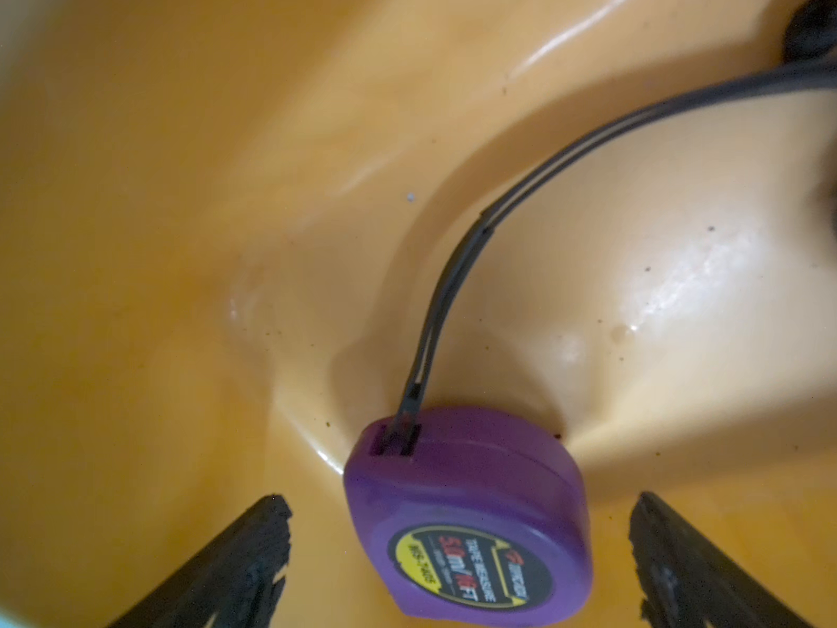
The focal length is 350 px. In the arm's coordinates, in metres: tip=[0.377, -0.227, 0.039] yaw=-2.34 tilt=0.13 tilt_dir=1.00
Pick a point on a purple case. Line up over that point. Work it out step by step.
Purple case: pixel (471, 513)
Spot straight below the gripper: (460, 511)
Offset right in the picture ≈ 0.004 m
Offset up in the picture ≈ 0.006 m
Picture right, in the arm's axes = (cos(yaw), sin(yaw)) = (cos(-2.34), sin(-2.34)) = (-0.696, -0.718)
Picture up, in the arm's axes = (-sin(yaw), cos(yaw)) = (0.718, -0.696)
Move = offset right × picture right + offset up × picture up = 0.004 × (-0.696, -0.718) + 0.006 × (0.718, -0.696) = (0.002, -0.007) m
Target = tip + move = (0.377, -0.227) + (0.002, -0.007) = (0.379, -0.234) m
Length of the move = √(0.002² + (-0.007)²) = 0.007 m
Lined up to begin with (within 0.02 m)? 0.007 < 0.02, so yes
